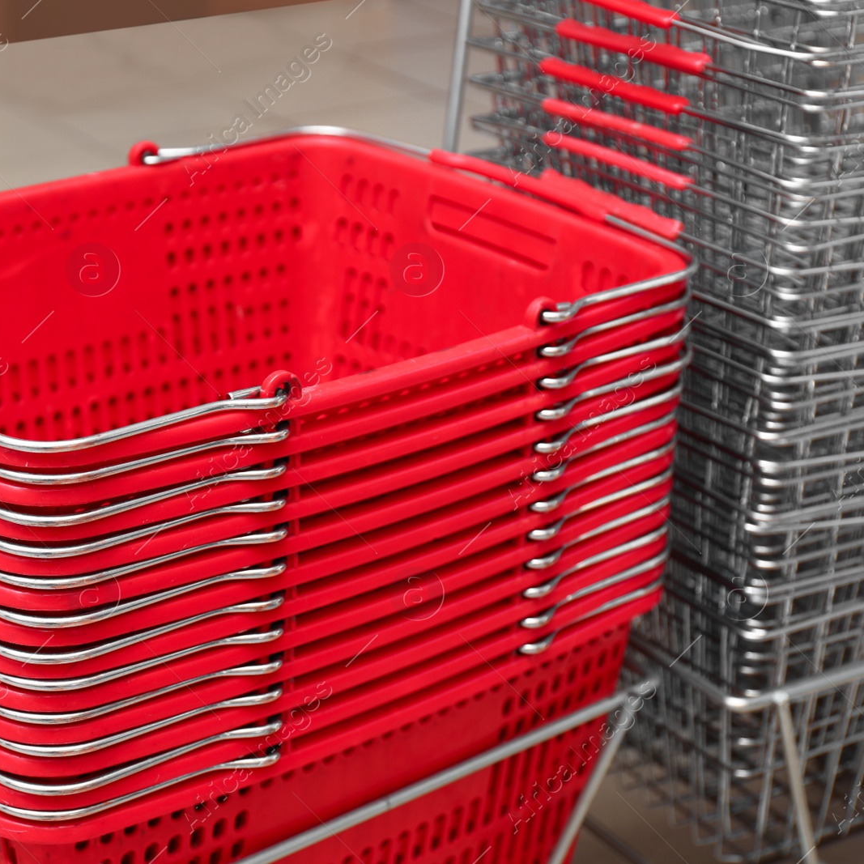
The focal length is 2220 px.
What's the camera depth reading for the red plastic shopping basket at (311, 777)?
1.087 m

